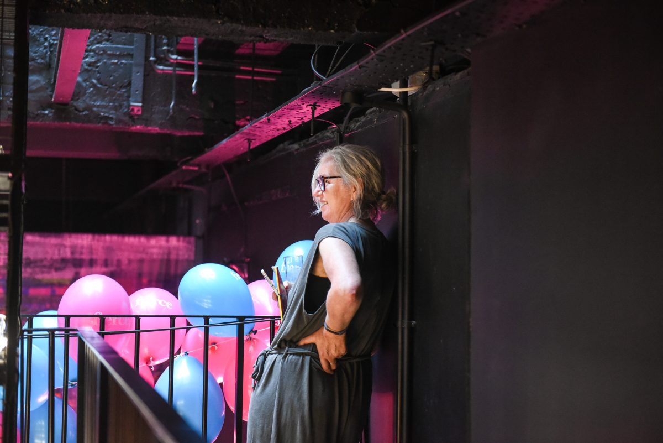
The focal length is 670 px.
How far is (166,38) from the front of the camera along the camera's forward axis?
5.02m

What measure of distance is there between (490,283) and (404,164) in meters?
0.74

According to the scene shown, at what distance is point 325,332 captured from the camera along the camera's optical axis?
2.26m

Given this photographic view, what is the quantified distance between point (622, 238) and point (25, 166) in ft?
5.52

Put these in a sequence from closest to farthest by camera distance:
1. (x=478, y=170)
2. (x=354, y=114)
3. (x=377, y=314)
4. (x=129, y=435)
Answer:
(x=129, y=435) → (x=478, y=170) → (x=377, y=314) → (x=354, y=114)

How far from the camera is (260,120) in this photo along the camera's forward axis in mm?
3619

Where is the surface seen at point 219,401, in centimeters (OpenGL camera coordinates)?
(-54, -86, -322)

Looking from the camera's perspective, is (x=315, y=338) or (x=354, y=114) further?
(x=354, y=114)

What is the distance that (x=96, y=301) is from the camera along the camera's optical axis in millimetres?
3492

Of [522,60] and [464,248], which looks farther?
[464,248]

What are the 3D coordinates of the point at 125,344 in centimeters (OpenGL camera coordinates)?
(-110, -65, -358)

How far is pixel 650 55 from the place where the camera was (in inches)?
56.0

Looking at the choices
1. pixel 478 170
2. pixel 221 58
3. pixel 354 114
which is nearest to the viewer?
pixel 478 170

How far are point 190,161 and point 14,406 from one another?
3933 mm

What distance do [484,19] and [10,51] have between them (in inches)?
58.9

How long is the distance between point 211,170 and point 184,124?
4.37ft

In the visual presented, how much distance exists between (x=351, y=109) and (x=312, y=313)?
1.05 metres

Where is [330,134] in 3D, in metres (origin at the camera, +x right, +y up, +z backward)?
(-0.01, 0.49, -3.75)

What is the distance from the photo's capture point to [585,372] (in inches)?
62.4

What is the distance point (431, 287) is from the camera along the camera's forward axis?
7.94 feet

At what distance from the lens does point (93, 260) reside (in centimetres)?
699

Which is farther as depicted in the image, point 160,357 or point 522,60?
point 160,357

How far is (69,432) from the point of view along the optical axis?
3416mm
